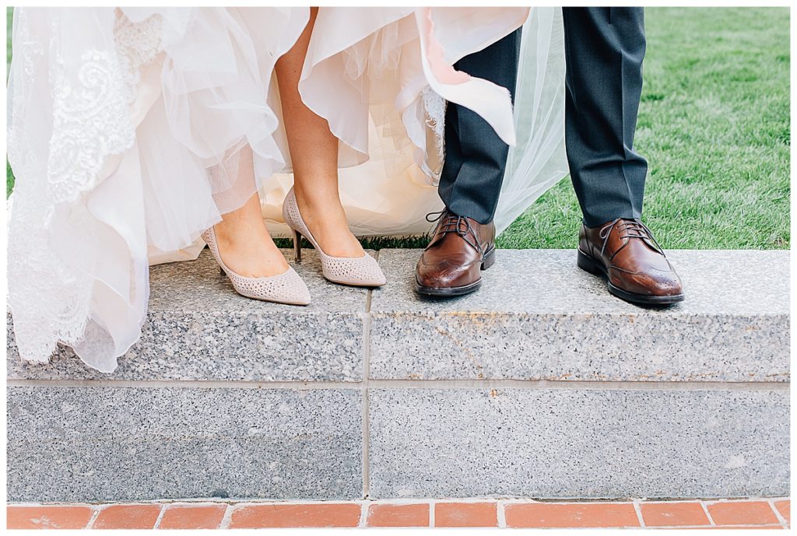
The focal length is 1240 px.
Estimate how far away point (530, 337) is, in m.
1.956
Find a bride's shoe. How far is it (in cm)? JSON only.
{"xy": [263, 285], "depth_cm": 200.5}
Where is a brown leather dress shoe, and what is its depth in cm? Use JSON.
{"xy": [630, 262], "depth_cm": 198.1}
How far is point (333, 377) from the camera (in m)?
1.980
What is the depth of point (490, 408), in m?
1.991
